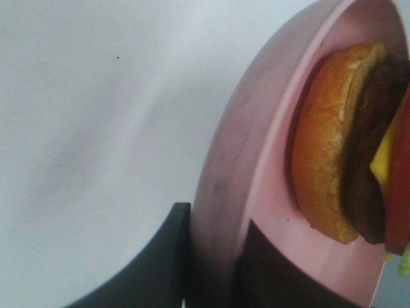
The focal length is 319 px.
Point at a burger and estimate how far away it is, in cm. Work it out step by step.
Pixel: (340, 147)
Edge pixels: (350, 46), (350, 242)
Size in pixels = 242 - 46 = 196 px
Real size ~ 8.5 cm
Depth = focal length * real size / size in pixels = 319 * 8.5 / 196 = 13.8 cm
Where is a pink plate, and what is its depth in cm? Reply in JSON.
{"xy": [230, 174], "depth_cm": 8.1}
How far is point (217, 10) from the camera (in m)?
0.310
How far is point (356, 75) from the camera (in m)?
0.129
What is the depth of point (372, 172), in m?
0.122
